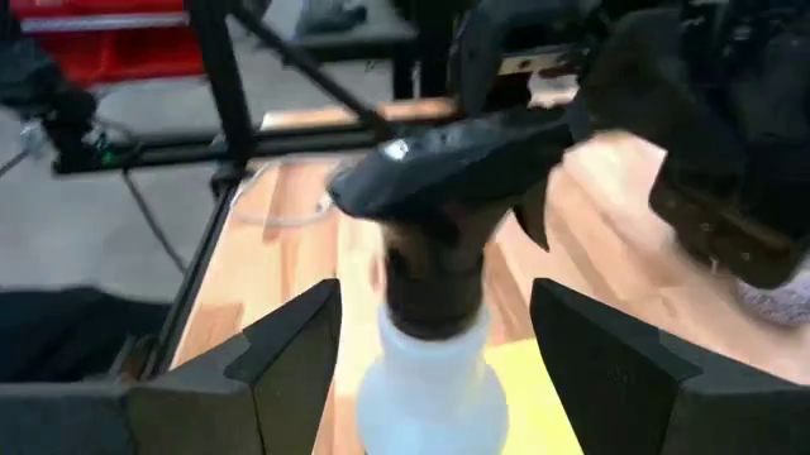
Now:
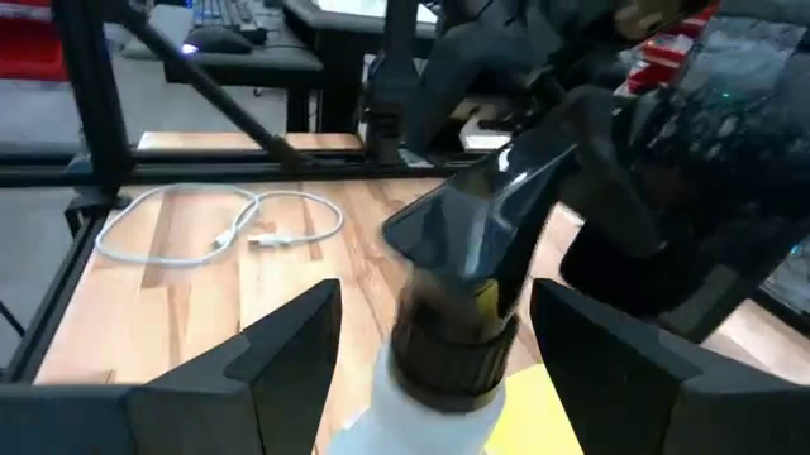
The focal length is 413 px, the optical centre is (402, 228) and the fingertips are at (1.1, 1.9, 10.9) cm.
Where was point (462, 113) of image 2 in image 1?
[511, 69]
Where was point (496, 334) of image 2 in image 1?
[470, 267]
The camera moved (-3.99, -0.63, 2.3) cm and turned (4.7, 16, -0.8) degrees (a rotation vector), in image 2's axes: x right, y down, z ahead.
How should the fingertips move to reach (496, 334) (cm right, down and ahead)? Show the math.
Match in image 1: (470, 267)
Lens distortion: small
With the camera's turn undone = (470, 267) rotated by (-4.7, -16, 0.8) degrees = (353, 302)
Parallax in x = 353 − 496 = -143 px
Pixels from centre = 353 − 402 = -49 px
Depth = (focal length × move right − pixels from centre × move ahead) / parallax = (413 × (-3.99) − (-49) × 2.3) / (-143) = (-1647.87 − (-112.7)) / (-143) = -1535.17 / (-143) = 10.7 cm
Right of the camera = (x − centre x) × depth / focal length = (496 − 402) × 10.7 / 413 = 2.4 cm
Down from the camera = (y − centre y) × depth / focal length = (334 − 228) × 10.7 / 413 = 2.7 cm
From the fingertips = (right, down, depth) − fingertips = (2.4, 2.7, 10.7) − (1.1, 1.9, 10.9) = (1.3, 0.8, -0.2) cm
Is that point where the fingertips would close? yes
